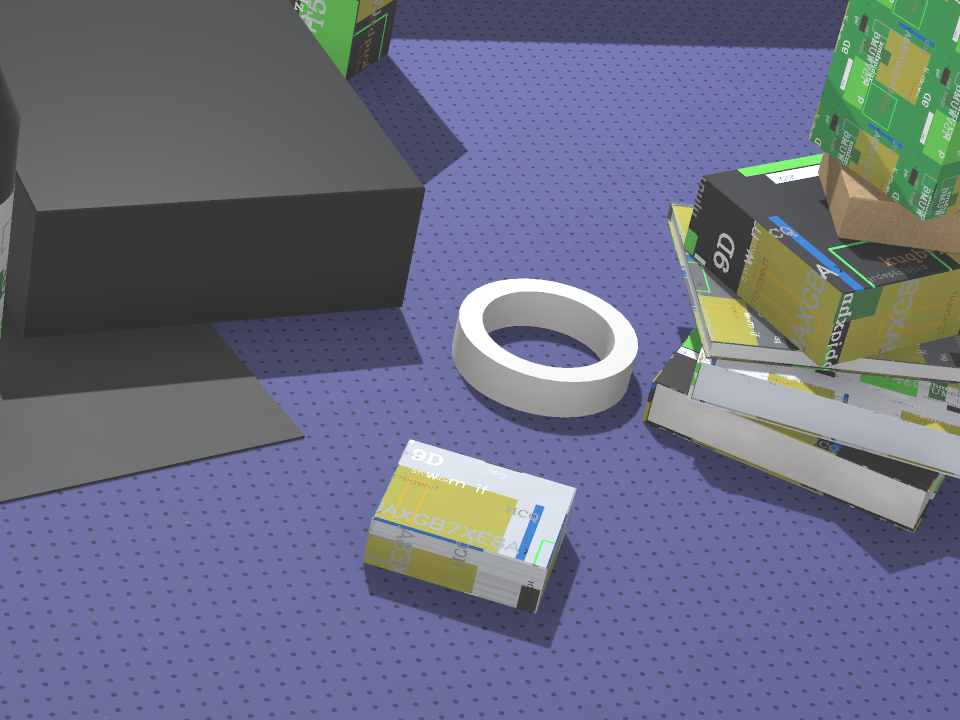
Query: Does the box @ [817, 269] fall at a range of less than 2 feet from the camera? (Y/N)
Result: N
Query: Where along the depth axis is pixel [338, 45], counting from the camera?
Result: 5.5 feet
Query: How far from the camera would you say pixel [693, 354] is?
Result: 4.7 feet
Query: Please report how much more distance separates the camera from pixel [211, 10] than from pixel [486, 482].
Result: 0.8 feet
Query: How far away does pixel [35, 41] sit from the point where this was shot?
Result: 4.8 feet
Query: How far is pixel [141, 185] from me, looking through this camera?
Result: 4.5 feet
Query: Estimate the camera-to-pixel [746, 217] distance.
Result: 4.6 feet
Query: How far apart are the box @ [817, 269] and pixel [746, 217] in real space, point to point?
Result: 0.2 feet
